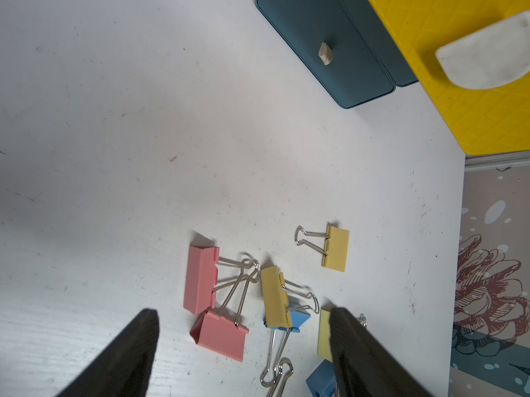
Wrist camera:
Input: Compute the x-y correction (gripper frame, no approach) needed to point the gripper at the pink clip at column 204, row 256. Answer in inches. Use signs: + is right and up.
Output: [-1.4, -2.2]
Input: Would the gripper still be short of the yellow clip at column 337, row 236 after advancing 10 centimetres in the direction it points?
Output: Yep.
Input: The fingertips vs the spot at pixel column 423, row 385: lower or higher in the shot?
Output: Higher.
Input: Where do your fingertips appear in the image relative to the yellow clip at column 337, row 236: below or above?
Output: Below.
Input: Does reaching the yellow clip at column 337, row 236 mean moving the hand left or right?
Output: right
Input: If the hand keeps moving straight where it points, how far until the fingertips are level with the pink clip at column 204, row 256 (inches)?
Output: 3.7
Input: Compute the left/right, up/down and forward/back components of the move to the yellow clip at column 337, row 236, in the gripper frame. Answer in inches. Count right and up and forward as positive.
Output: [4.8, -4.2, 7.2]
